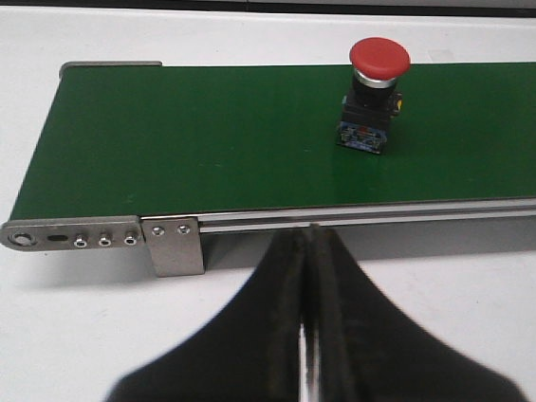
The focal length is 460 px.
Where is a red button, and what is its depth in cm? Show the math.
Position in the image: (376, 56)
Edges: (350, 58), (409, 58)
Apparent span = 409 - 350 = 59 px
Physical span ≈ 3.5 cm
Depth = focal length * physical span / apparent span = 460 * 3.5 / 59 = 27.3 cm
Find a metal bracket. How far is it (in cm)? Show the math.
Position in the image: (172, 238)
Edges: (149, 247), (200, 244)
Apparent span = sqrt((200 - 149)^2 + (247 - 244)^2) = 51 px
Physical span ≈ 3.3 cm
Depth = focal length * physical span / apparent span = 460 * 3.3 / 51 = 29.8 cm
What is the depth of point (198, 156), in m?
0.320
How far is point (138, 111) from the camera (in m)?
0.346
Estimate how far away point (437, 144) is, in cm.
34.4
